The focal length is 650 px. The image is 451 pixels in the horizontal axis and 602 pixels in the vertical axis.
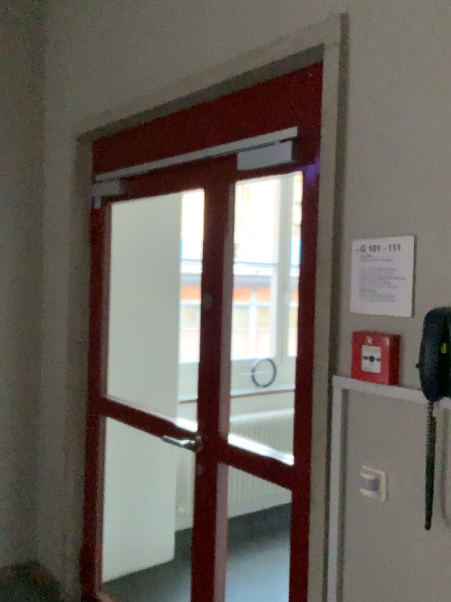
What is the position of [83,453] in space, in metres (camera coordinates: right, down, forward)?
(-0.71, 0.76, 3.30)

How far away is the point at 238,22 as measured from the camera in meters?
2.27

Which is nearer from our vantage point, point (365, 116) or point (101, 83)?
point (365, 116)

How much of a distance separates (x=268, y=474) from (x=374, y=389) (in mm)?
602

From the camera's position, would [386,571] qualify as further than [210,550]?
No

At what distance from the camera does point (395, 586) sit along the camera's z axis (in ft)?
5.66

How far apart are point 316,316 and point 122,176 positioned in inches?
56.1

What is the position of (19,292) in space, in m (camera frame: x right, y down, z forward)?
(-1.14, -0.05, 3.62)

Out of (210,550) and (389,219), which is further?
(210,550)

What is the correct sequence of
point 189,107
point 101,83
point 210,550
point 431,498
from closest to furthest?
1. point 431,498
2. point 210,550
3. point 189,107
4. point 101,83

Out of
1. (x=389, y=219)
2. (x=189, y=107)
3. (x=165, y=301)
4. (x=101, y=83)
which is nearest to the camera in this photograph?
(x=389, y=219)

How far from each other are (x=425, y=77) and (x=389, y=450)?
97 centimetres

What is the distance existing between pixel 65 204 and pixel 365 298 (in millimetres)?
2109

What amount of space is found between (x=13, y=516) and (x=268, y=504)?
174 cm

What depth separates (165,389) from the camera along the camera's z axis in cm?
386

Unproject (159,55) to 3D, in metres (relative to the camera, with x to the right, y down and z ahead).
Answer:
(-0.27, -1.00, 2.66)

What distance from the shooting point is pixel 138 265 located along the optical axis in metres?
3.77

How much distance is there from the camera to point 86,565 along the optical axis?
328 centimetres

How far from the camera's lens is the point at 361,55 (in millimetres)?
1817

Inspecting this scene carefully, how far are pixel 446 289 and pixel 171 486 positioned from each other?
2707 mm

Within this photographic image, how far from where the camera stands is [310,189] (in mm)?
1960

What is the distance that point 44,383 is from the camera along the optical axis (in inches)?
141

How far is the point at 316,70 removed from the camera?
6.62ft
